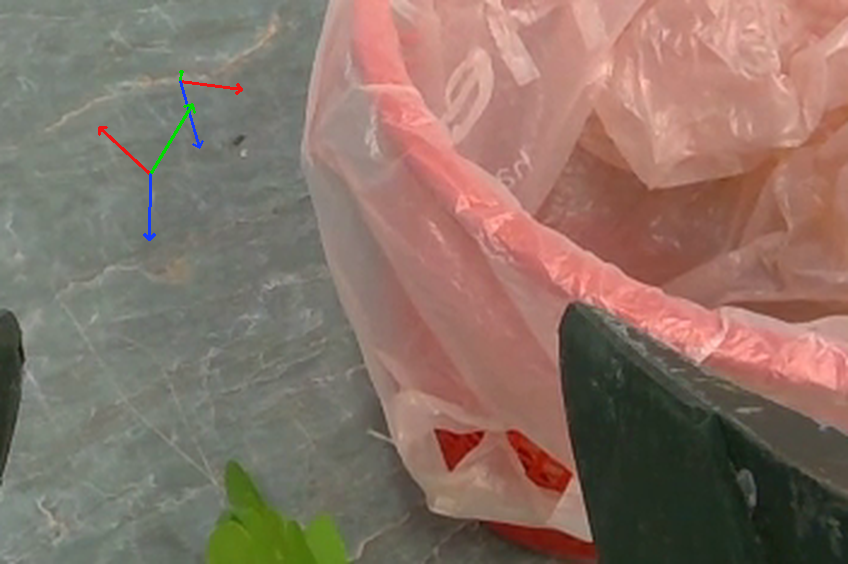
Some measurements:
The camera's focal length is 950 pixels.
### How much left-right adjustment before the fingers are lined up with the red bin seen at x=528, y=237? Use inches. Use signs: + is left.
-2.3

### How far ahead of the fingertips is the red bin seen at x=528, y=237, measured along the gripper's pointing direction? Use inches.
2.4

